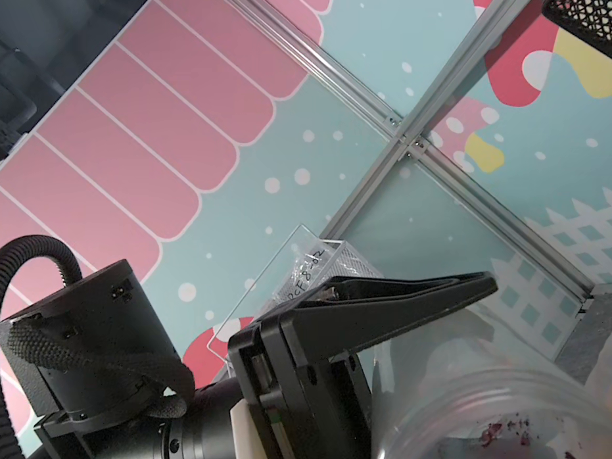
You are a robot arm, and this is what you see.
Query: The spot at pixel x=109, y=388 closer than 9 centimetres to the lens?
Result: no
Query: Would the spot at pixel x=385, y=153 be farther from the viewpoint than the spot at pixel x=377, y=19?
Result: yes
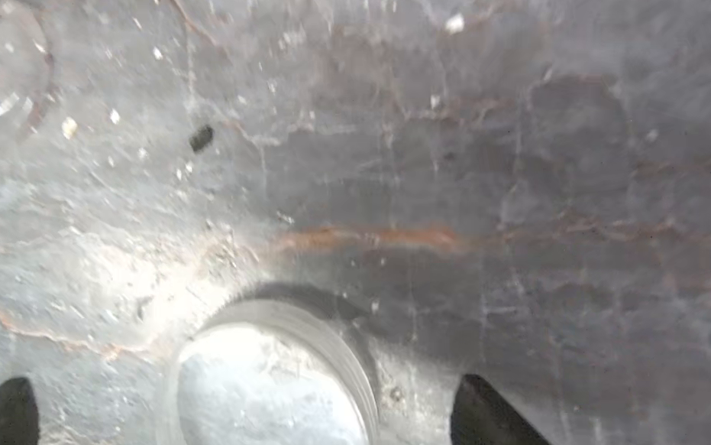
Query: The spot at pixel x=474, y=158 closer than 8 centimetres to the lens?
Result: no
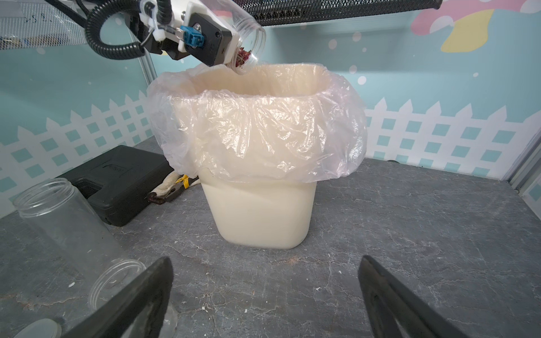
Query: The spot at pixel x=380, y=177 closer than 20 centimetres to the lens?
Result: no
